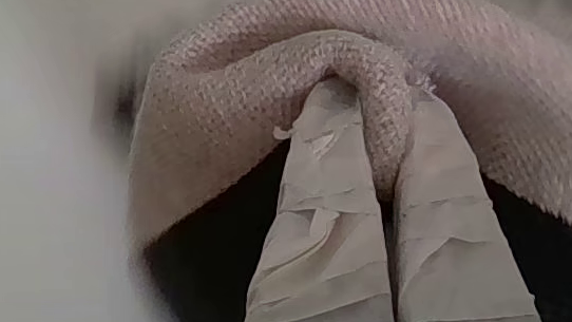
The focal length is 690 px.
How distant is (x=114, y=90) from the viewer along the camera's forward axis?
0.456 m

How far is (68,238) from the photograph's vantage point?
374mm

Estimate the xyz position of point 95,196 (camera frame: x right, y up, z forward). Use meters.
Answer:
(-0.108, -0.020, 0.393)

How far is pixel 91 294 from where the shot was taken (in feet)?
1.160

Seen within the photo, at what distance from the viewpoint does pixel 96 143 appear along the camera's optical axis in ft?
1.379

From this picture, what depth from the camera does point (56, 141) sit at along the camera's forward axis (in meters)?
0.418

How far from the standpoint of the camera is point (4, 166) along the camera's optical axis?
1.315ft

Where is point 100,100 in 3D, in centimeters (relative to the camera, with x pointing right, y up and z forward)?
(-12.0, 3.9, 44.8)

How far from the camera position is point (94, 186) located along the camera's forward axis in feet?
1.309

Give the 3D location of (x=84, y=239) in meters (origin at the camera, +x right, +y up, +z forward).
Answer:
(-0.108, -0.042, 0.375)

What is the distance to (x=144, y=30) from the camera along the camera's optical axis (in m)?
0.504

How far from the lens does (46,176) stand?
400 millimetres
